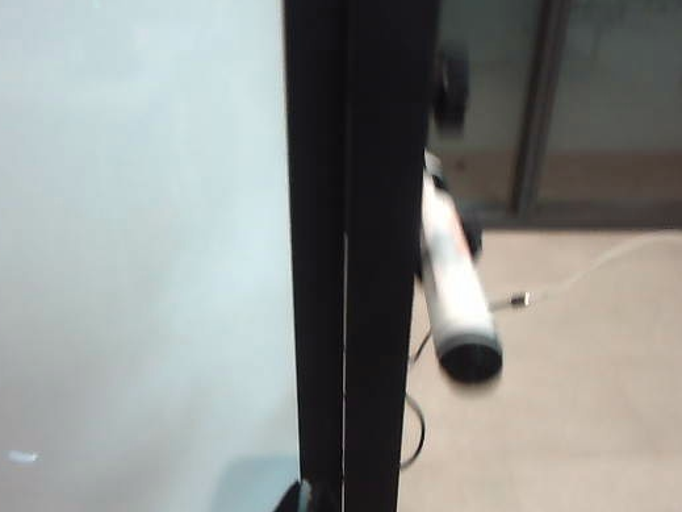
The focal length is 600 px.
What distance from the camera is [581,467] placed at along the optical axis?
3.716 feet

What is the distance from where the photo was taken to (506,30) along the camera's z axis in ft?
4.886

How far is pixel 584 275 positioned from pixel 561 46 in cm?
59.2

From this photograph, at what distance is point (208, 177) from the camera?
0.166 m

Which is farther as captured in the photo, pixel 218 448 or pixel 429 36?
pixel 218 448

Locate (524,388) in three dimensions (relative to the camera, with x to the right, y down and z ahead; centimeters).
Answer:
(40.1, 29.0, 128.8)

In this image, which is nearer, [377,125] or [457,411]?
[377,125]

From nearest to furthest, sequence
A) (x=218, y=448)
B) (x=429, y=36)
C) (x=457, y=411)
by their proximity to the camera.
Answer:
(x=429, y=36) < (x=218, y=448) < (x=457, y=411)

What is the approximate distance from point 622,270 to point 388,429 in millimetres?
1584

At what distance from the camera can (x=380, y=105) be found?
0.470 feet

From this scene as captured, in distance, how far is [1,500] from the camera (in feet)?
0.776

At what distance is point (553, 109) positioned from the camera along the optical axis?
62.31 inches

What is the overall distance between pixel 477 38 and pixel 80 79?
1499 mm

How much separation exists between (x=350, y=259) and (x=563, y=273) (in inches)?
60.89

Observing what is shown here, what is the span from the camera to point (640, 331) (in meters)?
1.398

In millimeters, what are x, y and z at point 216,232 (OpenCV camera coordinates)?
(-36, -7, 175)

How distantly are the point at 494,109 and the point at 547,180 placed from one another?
10.66 inches

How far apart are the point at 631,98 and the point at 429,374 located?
913mm

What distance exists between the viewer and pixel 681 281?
1548 mm

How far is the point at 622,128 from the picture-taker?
1.603 meters

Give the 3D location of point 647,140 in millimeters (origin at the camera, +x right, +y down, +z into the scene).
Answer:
(842, -318, 1619)

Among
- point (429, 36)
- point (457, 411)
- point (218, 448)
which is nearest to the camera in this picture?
point (429, 36)

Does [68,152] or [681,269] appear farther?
[681,269]
